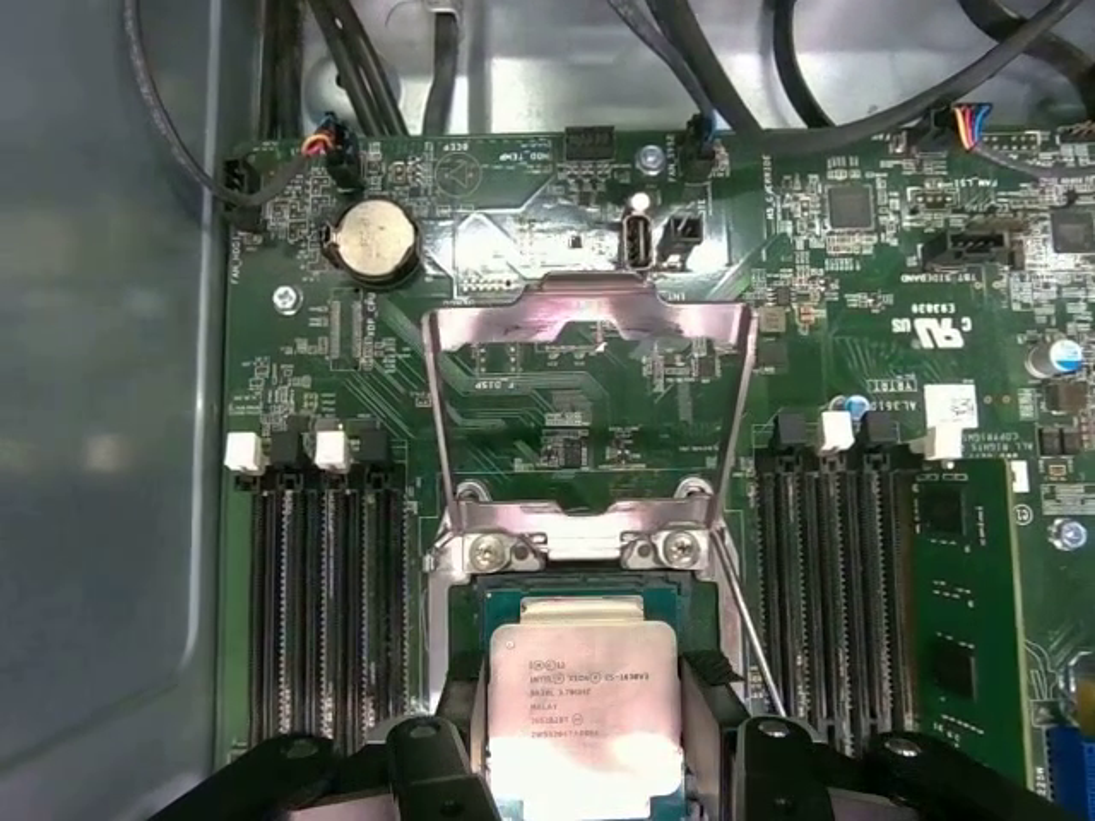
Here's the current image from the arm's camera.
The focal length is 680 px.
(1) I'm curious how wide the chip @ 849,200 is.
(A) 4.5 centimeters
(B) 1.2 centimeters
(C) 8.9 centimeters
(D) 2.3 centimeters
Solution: B
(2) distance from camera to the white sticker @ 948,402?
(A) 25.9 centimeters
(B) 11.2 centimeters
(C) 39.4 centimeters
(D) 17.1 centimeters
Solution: D
